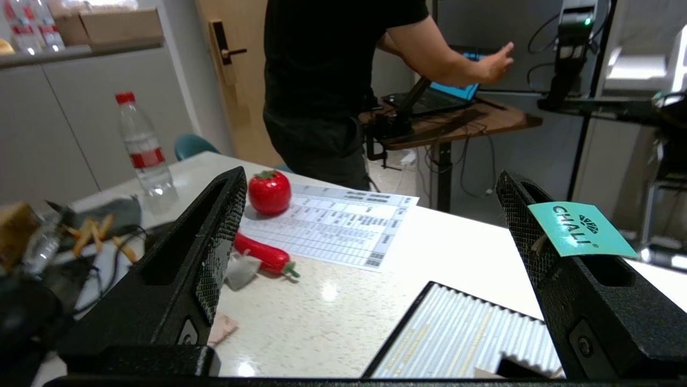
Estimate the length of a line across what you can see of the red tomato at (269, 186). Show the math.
Real size ~ 7.7 cm
Edge pixels: (269, 171), (269, 215)
Apparent size = 215 - 171 = 44 px
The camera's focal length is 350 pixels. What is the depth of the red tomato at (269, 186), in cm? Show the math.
Distance = focal length * real size / apparent size = 350 * 7.7 / 44 = 61.2 cm
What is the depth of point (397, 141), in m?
1.05
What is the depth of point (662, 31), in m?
1.54
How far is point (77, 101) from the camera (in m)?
1.54
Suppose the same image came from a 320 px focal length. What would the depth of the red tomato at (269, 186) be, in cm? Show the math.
Distance = focal length * real size / apparent size = 320 * 7.7 / 44 = 56.0 cm
